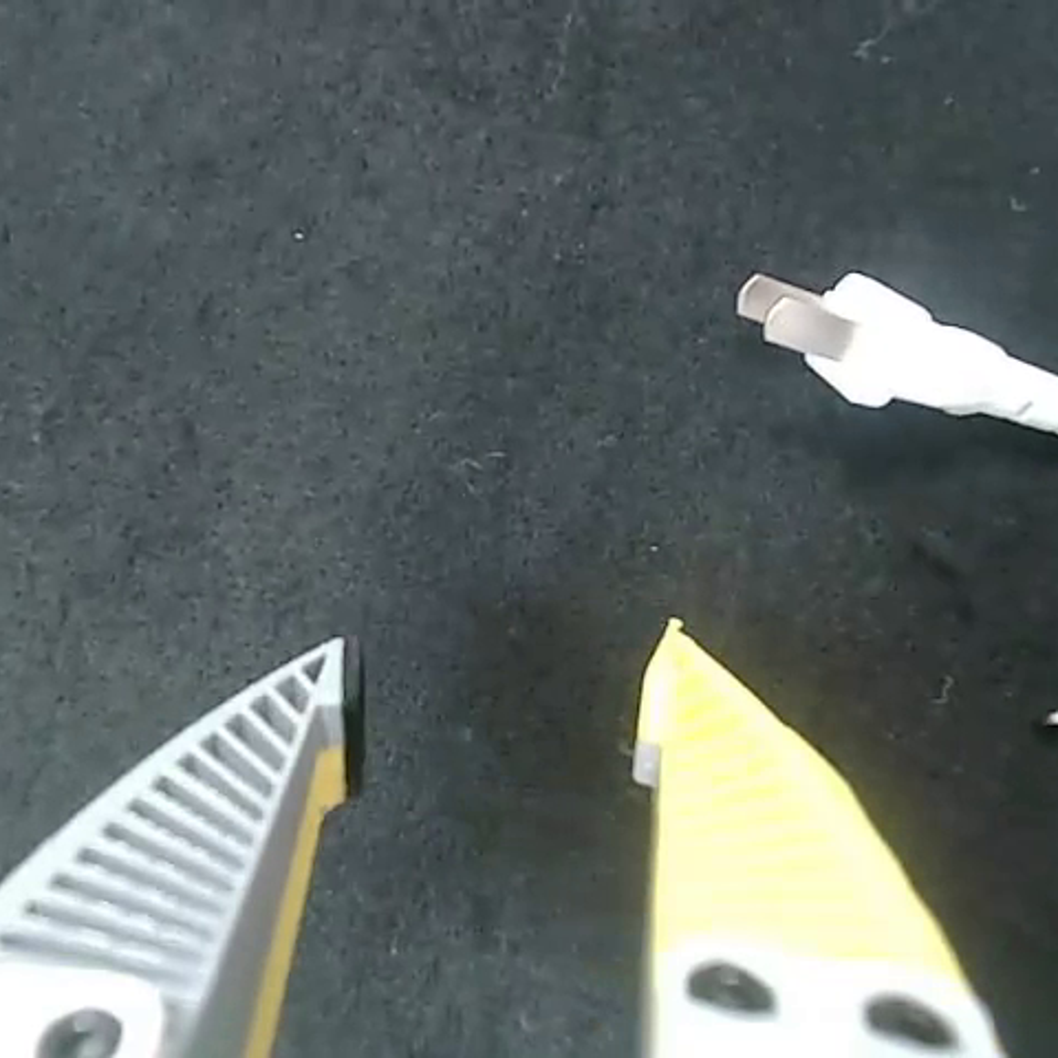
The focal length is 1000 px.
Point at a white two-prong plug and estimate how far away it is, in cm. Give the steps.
Pixel: (915, 355)
Opposite edges: (746, 283), (1051, 436)
Apparent size = sqrt((1051 - 746)^2 + (436 - 283)^2) = 341 px
Actual size ≈ 5.2 cm
Depth = focal length * actual size / apparent size = 1000 * 5.2 / 341 = 15.2 cm
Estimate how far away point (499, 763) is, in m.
0.154
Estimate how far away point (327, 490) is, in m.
0.157
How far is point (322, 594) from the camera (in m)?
0.156
